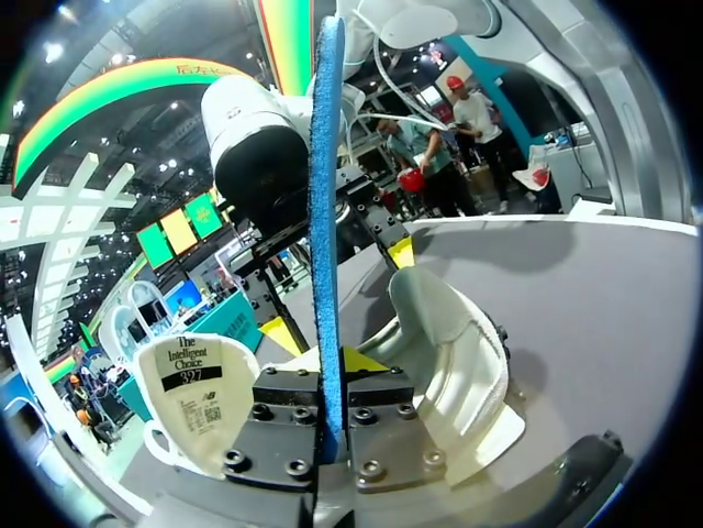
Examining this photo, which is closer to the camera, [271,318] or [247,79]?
[271,318]

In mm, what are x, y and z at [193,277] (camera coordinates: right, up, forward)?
(-4184, -399, 5528)

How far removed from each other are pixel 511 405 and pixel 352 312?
1.109 feet

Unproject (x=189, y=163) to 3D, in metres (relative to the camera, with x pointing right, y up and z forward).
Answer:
(-4.198, 2.719, 4.883)

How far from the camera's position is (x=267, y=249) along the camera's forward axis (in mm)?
181

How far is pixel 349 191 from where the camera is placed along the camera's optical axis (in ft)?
0.560

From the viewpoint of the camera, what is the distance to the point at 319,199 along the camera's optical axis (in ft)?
0.236

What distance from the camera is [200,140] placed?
4391 mm

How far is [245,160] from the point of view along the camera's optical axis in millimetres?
123

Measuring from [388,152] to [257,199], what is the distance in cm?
245.6

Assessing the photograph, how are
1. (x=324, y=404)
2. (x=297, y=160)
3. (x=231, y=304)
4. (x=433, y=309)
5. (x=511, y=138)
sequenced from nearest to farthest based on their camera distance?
(x=324, y=404) < (x=433, y=309) < (x=297, y=160) < (x=231, y=304) < (x=511, y=138)

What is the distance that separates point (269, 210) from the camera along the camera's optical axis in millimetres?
171

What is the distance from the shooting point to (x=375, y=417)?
64 millimetres

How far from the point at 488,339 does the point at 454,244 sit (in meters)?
0.385

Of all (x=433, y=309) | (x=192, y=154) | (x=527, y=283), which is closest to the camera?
(x=433, y=309)

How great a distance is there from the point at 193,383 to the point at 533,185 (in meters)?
2.195

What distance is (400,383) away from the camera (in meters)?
0.077

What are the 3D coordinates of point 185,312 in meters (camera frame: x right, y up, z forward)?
(-3.924, -1.223, 4.695)

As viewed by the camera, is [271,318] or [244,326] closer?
[271,318]

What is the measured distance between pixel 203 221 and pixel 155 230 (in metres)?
1.623

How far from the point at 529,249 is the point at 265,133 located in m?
0.337

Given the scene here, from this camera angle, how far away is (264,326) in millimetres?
156
